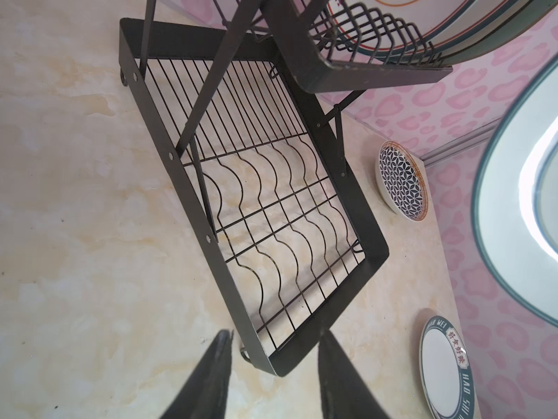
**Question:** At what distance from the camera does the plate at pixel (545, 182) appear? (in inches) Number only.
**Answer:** 5.5

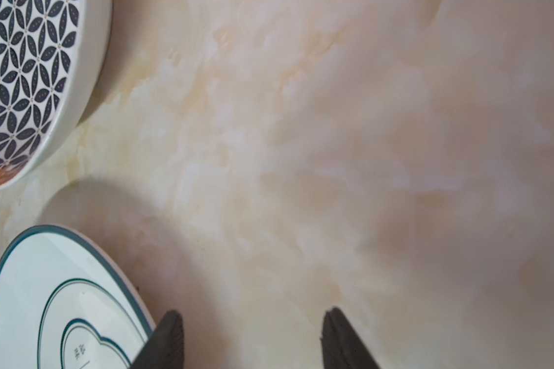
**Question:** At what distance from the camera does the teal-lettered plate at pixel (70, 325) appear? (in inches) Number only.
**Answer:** 8.3

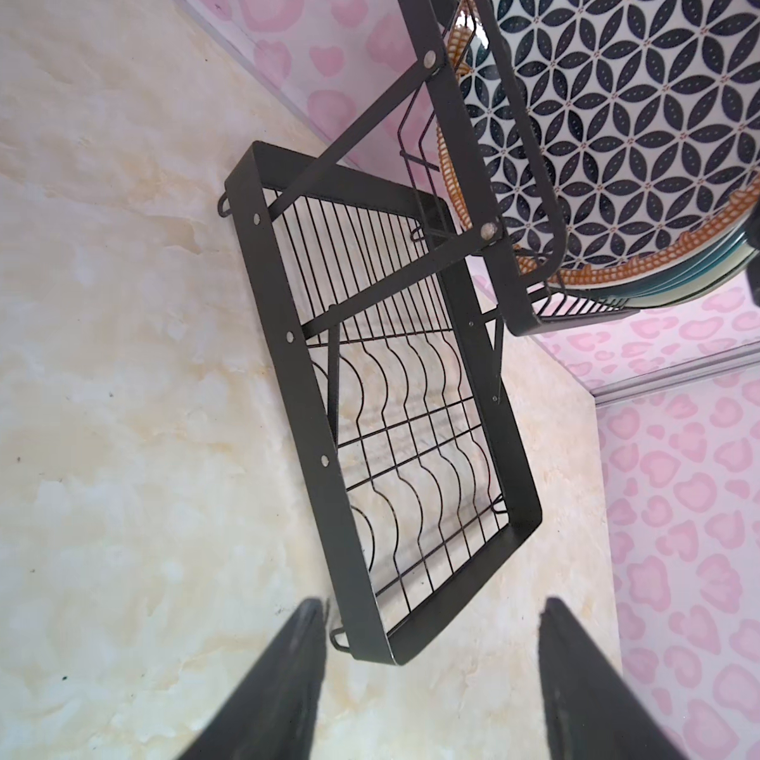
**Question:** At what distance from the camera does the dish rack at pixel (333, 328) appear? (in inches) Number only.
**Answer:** 12.4

